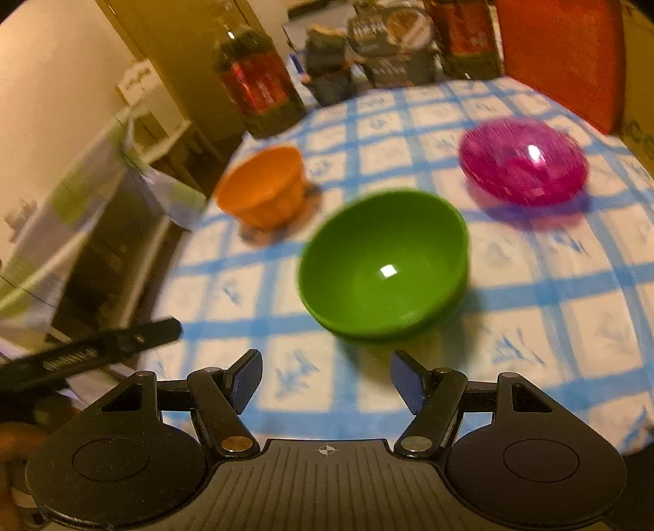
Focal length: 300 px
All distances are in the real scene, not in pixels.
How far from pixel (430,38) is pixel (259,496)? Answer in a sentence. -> The distance is about 757 millimetres.
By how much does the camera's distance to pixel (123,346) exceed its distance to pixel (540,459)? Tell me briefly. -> Estimated 125 millimetres.
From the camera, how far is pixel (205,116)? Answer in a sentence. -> I'd say 1966 millimetres.
